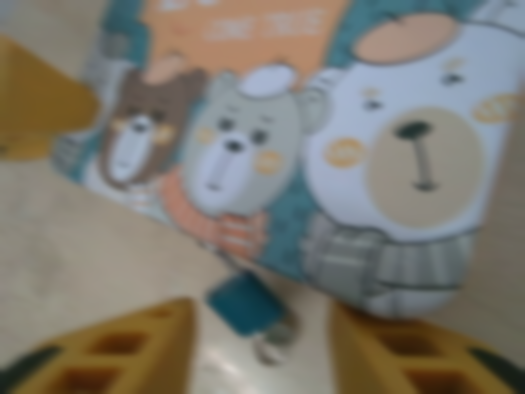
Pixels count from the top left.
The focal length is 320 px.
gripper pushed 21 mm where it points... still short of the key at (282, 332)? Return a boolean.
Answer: true
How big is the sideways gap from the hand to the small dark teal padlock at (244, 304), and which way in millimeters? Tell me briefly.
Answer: Just about 9 mm to the left.
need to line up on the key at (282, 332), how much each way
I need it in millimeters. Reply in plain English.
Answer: 7 mm to the right and 47 mm down, then it's aligned.
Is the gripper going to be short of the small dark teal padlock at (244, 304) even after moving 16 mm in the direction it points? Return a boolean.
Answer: true
